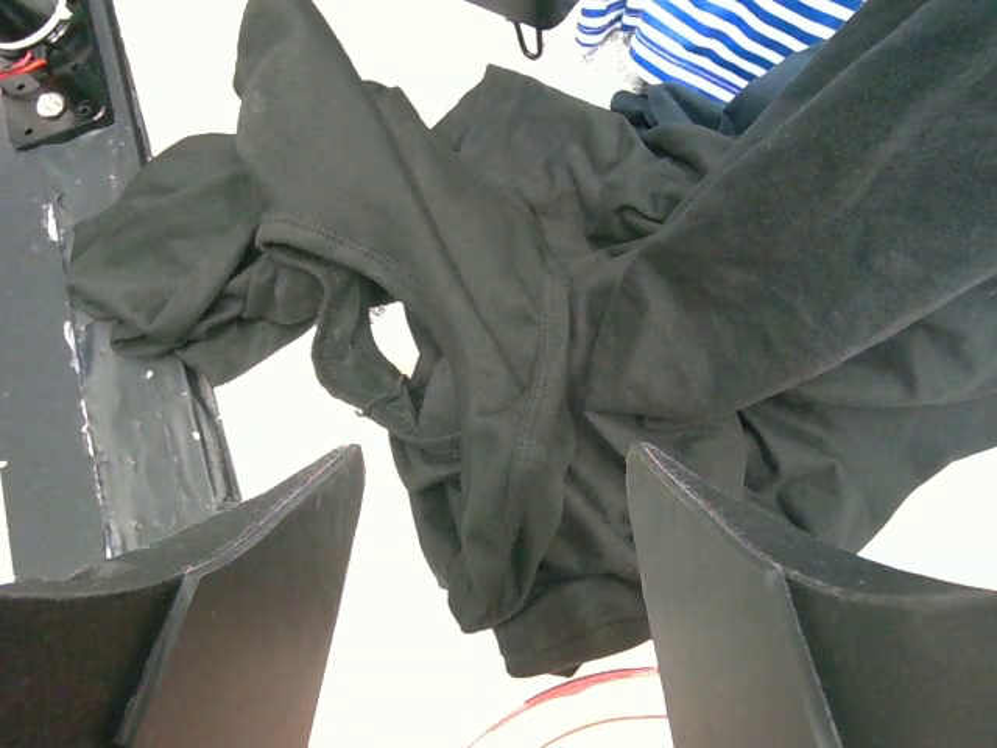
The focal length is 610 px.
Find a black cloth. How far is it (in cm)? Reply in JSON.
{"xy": [764, 303], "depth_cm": 18.9}
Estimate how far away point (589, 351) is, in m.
0.277
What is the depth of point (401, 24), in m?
0.414
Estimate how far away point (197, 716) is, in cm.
7.0
